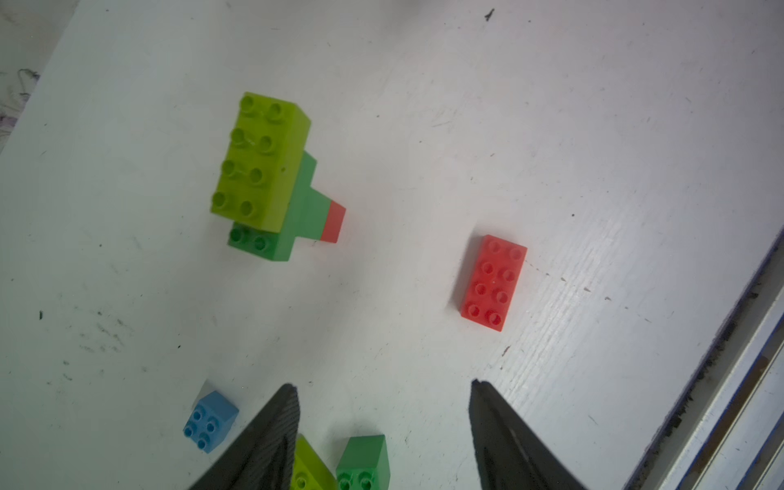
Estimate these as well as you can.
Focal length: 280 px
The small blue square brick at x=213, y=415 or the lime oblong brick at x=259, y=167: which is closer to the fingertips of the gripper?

lime oblong brick

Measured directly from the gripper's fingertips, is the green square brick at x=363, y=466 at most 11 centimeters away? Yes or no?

No.

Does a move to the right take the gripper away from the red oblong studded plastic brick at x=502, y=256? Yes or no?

No.

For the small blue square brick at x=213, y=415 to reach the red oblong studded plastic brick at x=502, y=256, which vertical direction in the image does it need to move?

up

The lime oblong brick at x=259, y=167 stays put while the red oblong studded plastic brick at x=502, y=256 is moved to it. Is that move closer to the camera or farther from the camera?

closer

